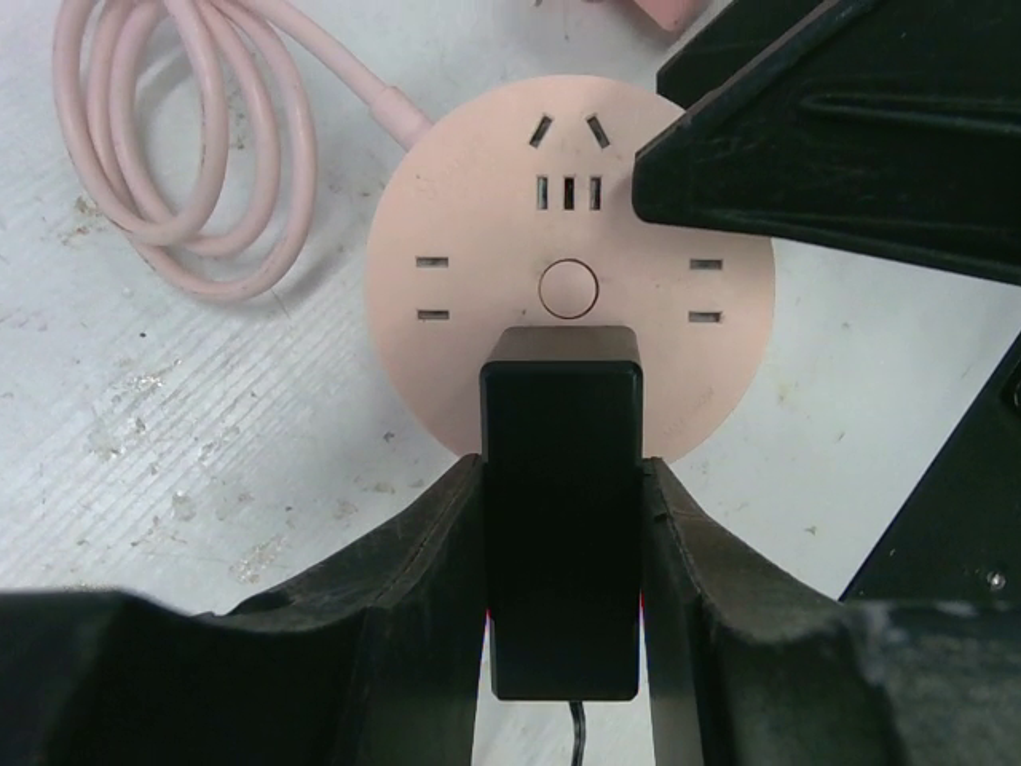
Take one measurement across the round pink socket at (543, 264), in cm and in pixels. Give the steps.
Actual size: about 9.7 cm
Endpoints: (368, 261), (773, 270)
Apparent size = sqrt((773 - 368)^2 + (270 - 261)^2) = 405 px
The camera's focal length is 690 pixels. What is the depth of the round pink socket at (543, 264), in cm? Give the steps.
Distance from the camera = focal length * actual size / apparent size = 690 * 9.7 / 405 = 16.5 cm
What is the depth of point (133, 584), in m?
0.242
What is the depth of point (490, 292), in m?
0.166
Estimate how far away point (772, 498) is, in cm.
34.1
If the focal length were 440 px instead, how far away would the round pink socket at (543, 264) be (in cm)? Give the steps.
Distance from the camera = focal length * actual size / apparent size = 440 * 9.7 / 405 = 10.5 cm
